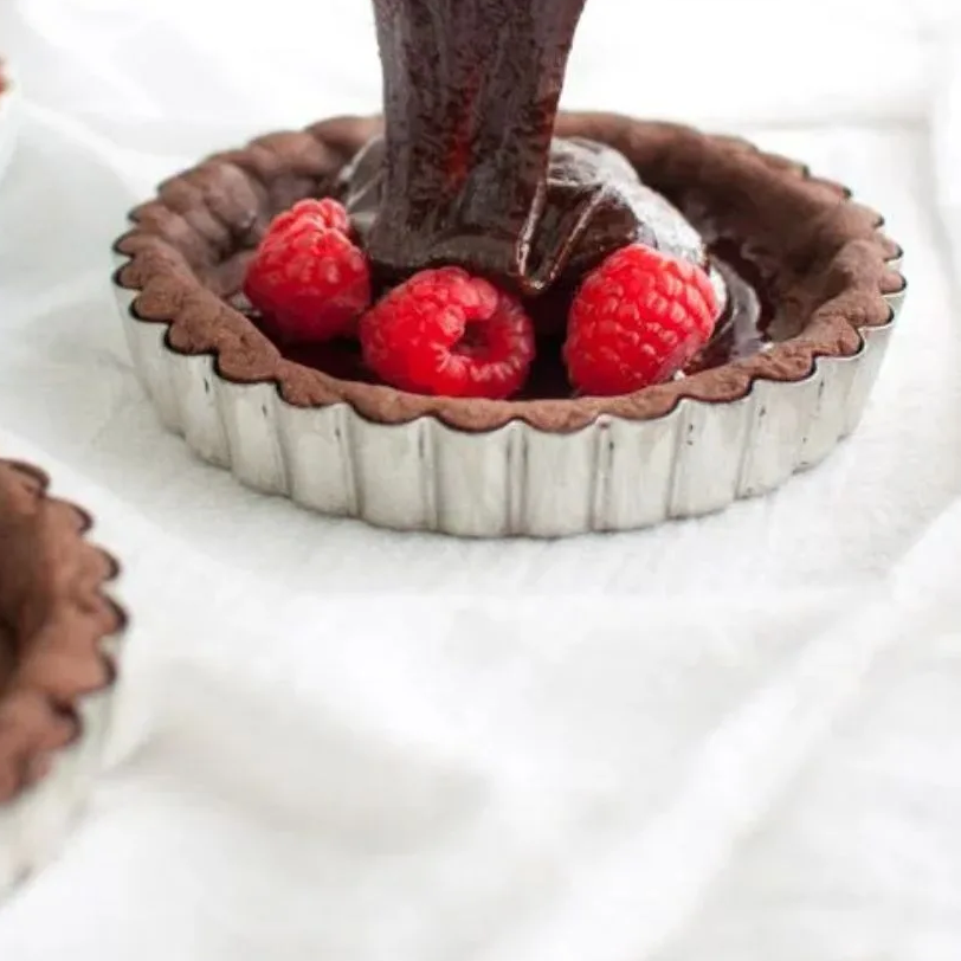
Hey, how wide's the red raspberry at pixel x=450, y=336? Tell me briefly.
The breadth of the red raspberry at pixel x=450, y=336 is about 22 millimeters.

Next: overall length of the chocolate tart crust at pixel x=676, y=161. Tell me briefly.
Measured end to end, the chocolate tart crust at pixel x=676, y=161 is approximately 106 millimeters.

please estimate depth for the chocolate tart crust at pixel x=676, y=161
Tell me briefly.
The depth of the chocolate tart crust at pixel x=676, y=161 is 536 millimeters.

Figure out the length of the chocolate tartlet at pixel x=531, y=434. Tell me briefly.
A ruler laid along the chocolate tartlet at pixel x=531, y=434 would read about 93 millimeters.

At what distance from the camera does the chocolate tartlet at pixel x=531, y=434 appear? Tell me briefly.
In this image, the depth of the chocolate tartlet at pixel x=531, y=434 is roughly 463 millimeters.

